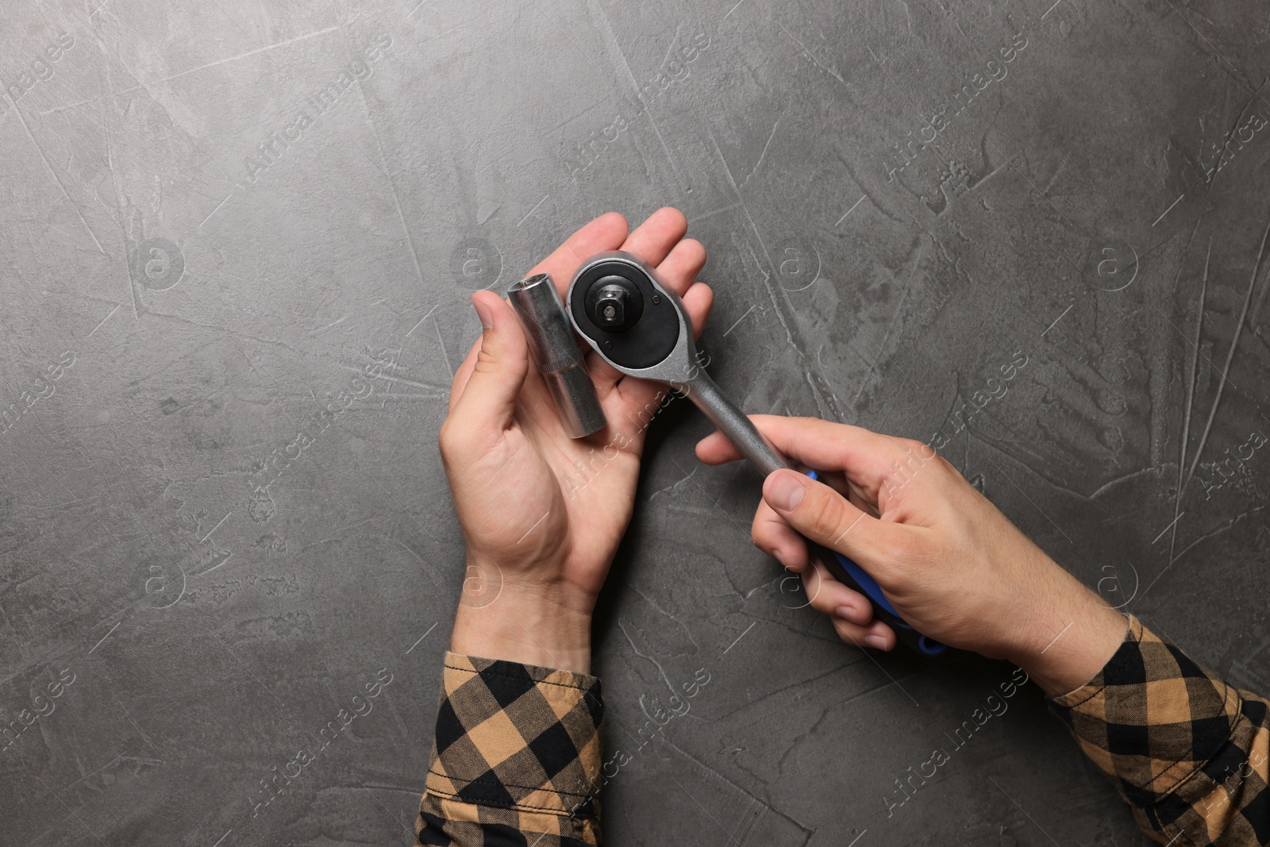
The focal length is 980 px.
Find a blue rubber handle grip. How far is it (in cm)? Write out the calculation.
Pixel: (874, 597)
Edge pixels: (806, 472), (931, 656)
Size in the image = sqrt((931 - 806)^2 + (656 - 472)^2) = 222 px
True size ≈ 10.4 cm
Distance = focal length * true size / size in the image = 980 * 10.4 / 222 = 45.9 cm
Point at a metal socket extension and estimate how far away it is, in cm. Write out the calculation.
Pixel: (558, 353)
Edge pixels: (527, 279), (590, 433)
Size in the image = sqrt((590 - 527)^2 + (433 - 279)^2) = 166 px
True size ≈ 7.9 cm
Distance = focal length * true size / size in the image = 980 * 7.9 / 166 = 46.6 cm
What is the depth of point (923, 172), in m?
0.527
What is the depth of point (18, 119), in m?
0.519
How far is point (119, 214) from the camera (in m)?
0.518
